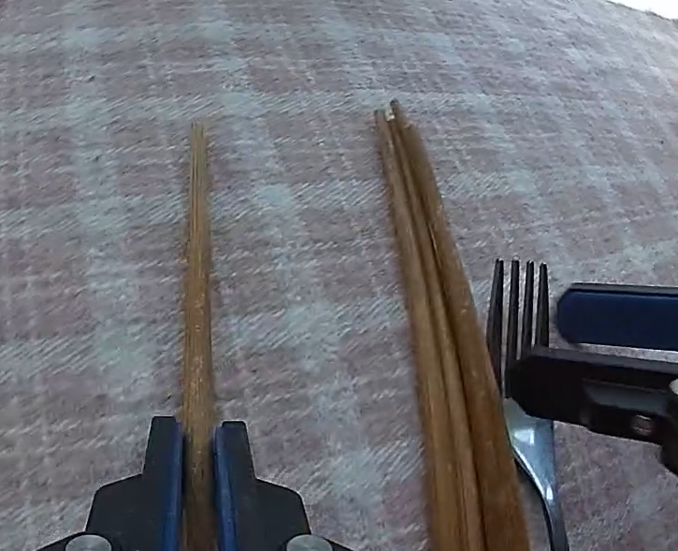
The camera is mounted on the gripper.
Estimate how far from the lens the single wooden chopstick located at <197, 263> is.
14 centimeters
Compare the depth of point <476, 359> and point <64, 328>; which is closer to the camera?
Point <64, 328>
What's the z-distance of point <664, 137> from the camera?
27 centimeters
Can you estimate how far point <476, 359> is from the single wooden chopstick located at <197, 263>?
8 centimeters
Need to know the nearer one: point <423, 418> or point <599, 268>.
Point <423, 418>
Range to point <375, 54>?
21 centimeters
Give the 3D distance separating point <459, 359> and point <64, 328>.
10 centimeters
